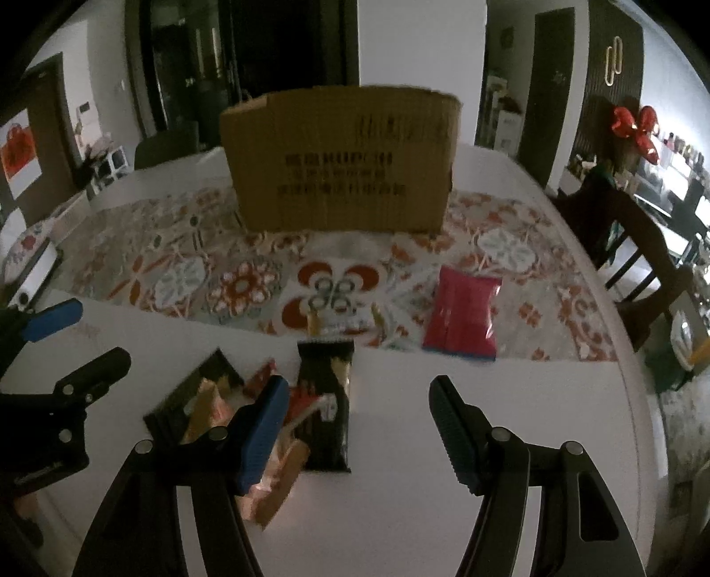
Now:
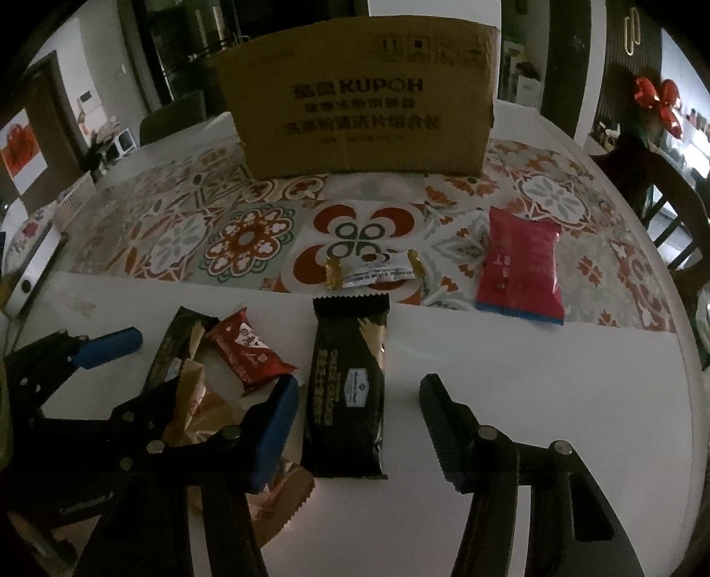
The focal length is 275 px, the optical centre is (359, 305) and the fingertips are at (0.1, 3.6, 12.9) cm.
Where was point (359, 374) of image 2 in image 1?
[330, 398]
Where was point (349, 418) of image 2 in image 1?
[323, 429]
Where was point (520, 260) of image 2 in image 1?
[460, 312]
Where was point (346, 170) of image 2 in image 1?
[326, 227]
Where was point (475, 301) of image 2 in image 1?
[422, 344]
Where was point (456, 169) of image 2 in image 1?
[419, 228]
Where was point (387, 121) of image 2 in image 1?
[361, 189]
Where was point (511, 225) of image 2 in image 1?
[456, 282]
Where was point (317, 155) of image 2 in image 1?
[301, 213]
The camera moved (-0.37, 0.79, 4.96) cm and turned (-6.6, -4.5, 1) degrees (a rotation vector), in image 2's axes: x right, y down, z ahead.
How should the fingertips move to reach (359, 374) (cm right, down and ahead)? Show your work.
In image 1: (330, 398)
Lens distortion: too large to triangulate
Estimated depth ≈ 12.0 cm
Right of the camera = (x - centre x) × depth / focal length = (359 - 359) × 12.0 / 275 = 0.0 cm
Down from the camera = (y - centre y) × depth / focal length = (374 - 305) × 12.0 / 275 = 3.0 cm
Offset = (right, down, depth) - fingertips = (0.0, 3.0, 12.0) - (0.1, 3.6, 12.9) = (-0.1, -0.6, -0.9) cm
Between the fingers? yes
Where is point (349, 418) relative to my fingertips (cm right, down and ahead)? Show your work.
In image 1: (323, 429)
Lens distortion: too large to triangulate
Estimated depth ≈ 11.0 cm
Right of the camera ≈ -0.4 cm
Down from the camera ≈ 4.8 cm
Offset = (right, down, depth) - fingertips = (-0.4, 4.8, 11.0) - (0.1, 3.6, 12.9) = (-0.5, 1.2, -1.9) cm
Between the fingers? yes
